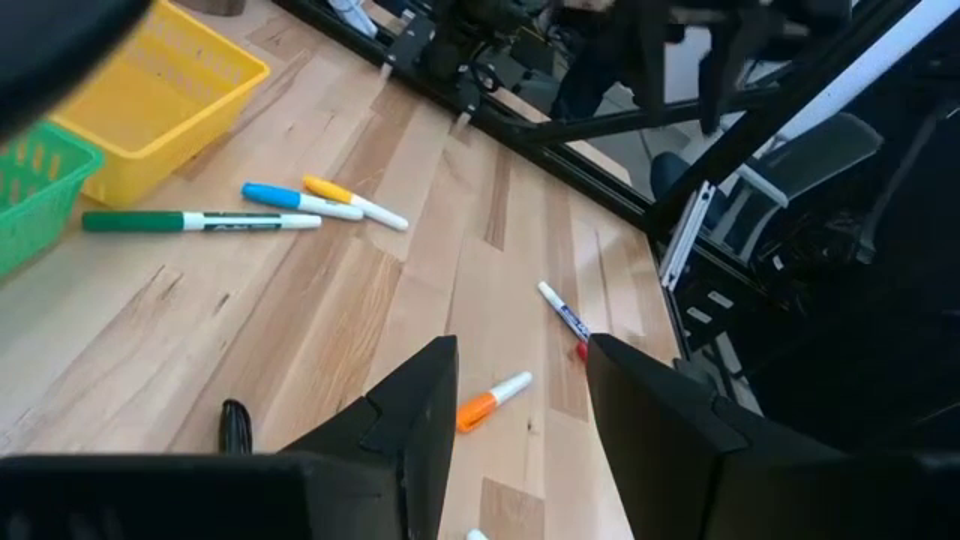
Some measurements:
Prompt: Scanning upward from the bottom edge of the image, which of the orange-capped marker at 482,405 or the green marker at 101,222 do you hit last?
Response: The green marker.

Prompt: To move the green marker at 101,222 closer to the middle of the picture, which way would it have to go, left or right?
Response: Right.

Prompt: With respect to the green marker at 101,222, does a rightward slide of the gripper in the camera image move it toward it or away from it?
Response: Away from it.

